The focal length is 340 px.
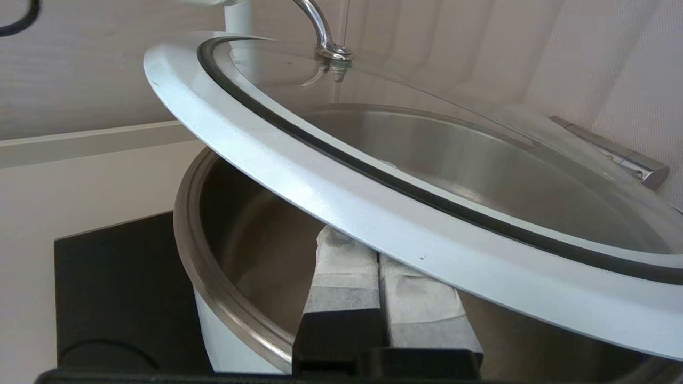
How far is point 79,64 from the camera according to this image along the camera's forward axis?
1.431ft

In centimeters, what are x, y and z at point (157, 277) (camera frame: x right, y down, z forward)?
(-15.8, 7.1, 29.0)

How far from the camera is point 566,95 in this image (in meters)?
0.35

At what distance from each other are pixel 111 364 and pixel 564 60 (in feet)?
1.56

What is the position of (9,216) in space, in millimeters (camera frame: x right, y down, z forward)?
(-327, 23, 333)

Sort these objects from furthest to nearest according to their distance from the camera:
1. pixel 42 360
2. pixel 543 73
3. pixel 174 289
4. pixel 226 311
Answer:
pixel 543 73 → pixel 174 289 → pixel 42 360 → pixel 226 311

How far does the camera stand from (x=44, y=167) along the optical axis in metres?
0.41

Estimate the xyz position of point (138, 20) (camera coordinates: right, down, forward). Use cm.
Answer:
(-27.2, -23.0, 45.0)

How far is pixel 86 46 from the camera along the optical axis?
432 millimetres

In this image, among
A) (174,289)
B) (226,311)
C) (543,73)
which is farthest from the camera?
(543,73)

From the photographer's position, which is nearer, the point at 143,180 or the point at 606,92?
the point at 606,92

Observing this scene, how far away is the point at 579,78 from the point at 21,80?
0.64m

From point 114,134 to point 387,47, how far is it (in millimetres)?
425

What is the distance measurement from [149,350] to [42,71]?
398 mm

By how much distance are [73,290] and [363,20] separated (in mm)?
563

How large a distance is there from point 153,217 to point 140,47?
263mm

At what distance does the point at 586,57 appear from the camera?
0.34 meters

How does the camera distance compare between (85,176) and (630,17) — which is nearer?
(630,17)

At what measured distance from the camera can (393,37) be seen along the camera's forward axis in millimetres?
547

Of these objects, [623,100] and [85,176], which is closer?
[623,100]

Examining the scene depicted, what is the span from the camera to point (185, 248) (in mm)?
163

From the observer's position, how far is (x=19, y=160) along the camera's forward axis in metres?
0.41

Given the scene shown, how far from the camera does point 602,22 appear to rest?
1.050 feet
